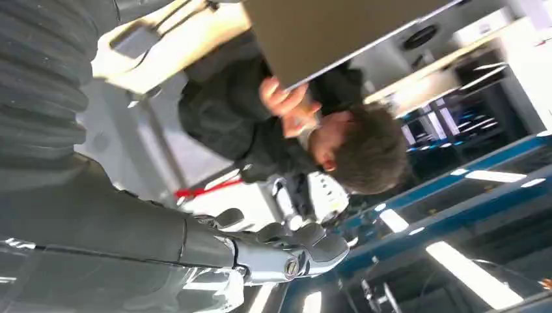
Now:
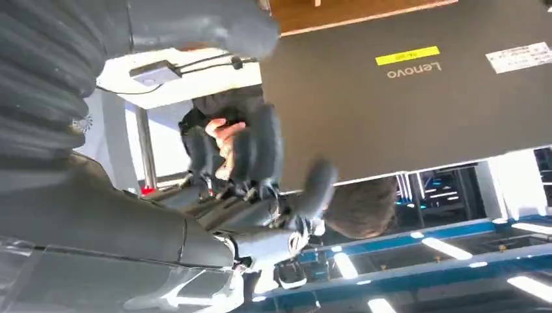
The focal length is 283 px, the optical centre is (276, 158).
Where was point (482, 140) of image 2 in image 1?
out of view
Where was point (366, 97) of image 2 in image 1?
out of view
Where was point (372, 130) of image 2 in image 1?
out of view
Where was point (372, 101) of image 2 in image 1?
out of view
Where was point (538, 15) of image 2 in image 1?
out of view
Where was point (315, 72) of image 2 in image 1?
out of view
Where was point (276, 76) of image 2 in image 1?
out of view
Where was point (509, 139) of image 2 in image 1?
out of view
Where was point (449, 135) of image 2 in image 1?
out of view
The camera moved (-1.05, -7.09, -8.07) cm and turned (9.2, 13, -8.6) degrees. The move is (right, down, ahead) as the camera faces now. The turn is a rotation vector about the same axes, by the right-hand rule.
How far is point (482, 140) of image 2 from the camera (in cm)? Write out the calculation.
Match in image 1: out of view, so can't triangulate
Depth by eye ≈ 28.8 cm
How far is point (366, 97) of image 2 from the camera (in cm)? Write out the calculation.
Match in image 1: out of view, so can't triangulate
Depth by eye ≈ 32.5 cm
